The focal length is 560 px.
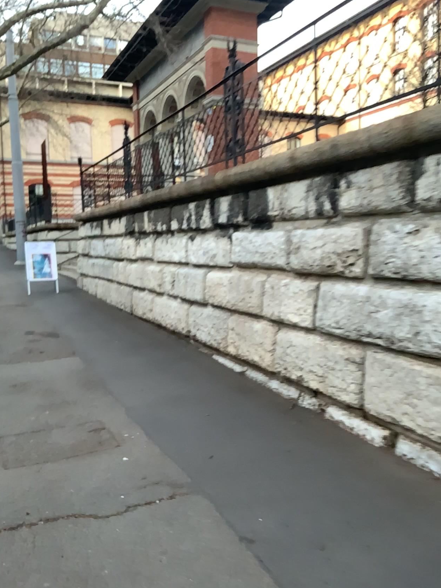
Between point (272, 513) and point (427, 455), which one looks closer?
point (272, 513)

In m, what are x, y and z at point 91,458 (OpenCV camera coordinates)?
(-0.79, 1.01, 3.48)

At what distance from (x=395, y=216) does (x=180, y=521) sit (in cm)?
229

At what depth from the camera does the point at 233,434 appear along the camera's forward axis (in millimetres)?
3908

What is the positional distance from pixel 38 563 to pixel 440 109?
3054mm

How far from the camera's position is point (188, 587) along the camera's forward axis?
2269mm

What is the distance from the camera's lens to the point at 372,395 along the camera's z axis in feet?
12.5

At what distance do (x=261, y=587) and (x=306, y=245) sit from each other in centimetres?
285

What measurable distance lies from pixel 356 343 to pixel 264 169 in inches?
71.0

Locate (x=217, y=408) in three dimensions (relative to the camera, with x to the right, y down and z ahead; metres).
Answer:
(-0.02, 0.92, 4.52)

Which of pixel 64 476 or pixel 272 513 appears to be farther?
pixel 64 476

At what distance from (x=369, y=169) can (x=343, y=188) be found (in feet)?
0.99

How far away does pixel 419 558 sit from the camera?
2.43 metres

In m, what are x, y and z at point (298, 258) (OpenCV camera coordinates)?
(0.65, -0.29, 4.67)

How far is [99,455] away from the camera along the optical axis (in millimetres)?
3525

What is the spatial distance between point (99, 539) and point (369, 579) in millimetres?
1200

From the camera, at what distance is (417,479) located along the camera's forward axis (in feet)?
10.4

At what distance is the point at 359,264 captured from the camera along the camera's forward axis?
3.99 metres

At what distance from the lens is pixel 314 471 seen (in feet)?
10.8

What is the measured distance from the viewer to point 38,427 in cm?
409
